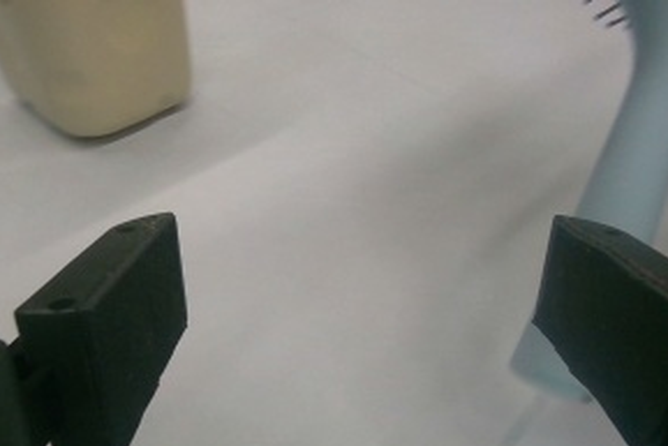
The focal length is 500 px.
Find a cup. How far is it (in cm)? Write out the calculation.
Pixel: (91, 58)
Edges: (1, 69), (190, 69)
Size in pixels = 190 − 1 = 189 px
True size ≈ 9.3 cm
Depth = focal length × true size ÷ size in pixels = 500 × 9.3 ÷ 189 = 24.6 cm
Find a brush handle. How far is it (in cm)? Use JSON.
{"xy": [646, 139], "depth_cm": 14.6}
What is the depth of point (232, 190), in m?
0.252
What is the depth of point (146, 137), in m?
0.273
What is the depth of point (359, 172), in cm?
27.3
